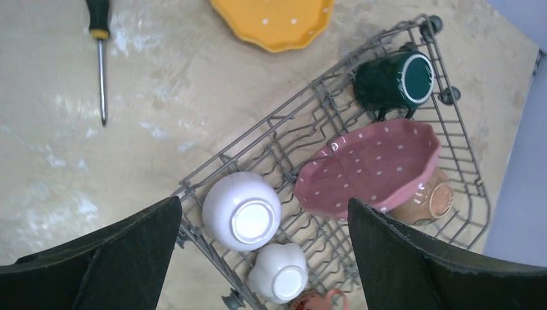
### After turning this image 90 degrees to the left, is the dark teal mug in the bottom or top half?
top

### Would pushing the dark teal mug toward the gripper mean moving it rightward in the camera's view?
no

